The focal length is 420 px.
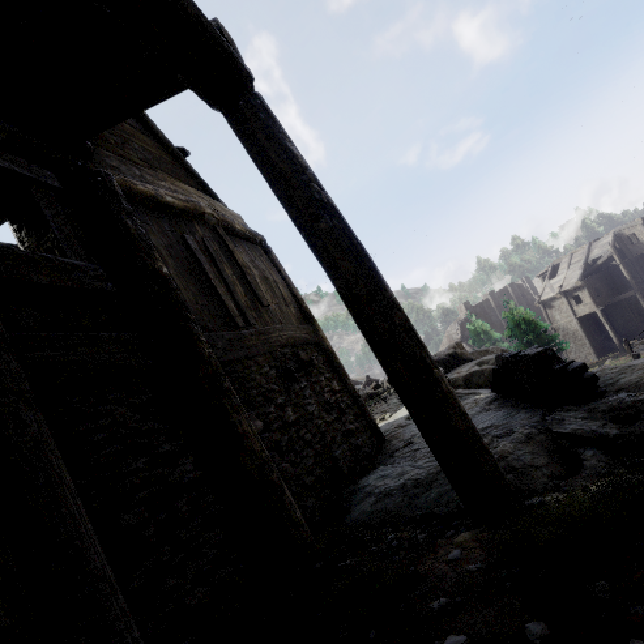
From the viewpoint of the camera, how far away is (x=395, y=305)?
3616 millimetres

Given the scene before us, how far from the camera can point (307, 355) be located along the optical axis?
7598mm

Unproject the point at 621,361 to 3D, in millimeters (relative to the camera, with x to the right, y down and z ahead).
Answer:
(24405, 3245, 32724)

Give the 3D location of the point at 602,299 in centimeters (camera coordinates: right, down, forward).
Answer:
(2658, -204, 3806)

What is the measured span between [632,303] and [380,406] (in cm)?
3698

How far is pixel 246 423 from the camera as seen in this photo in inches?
169

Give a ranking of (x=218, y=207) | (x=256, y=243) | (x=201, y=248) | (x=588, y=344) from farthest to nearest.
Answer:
(x=588, y=344)
(x=256, y=243)
(x=218, y=207)
(x=201, y=248)

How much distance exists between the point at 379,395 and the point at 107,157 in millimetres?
15886

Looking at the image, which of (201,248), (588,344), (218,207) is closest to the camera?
(201,248)

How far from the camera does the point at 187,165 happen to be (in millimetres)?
7784

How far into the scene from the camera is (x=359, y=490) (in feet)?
18.5

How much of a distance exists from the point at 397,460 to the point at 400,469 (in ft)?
4.29

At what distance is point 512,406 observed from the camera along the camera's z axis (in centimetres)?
678

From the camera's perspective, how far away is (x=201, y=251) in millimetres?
6472

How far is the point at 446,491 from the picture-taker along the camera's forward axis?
448 cm

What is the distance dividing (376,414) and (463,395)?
4.01 metres

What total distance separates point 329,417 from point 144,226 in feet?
13.6

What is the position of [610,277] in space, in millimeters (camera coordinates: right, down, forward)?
(28396, -4300, 39533)

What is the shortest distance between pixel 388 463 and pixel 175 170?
628 cm

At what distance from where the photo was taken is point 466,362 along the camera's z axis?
17.5 m

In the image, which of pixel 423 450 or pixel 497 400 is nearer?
pixel 423 450

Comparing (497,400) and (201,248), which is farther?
(497,400)
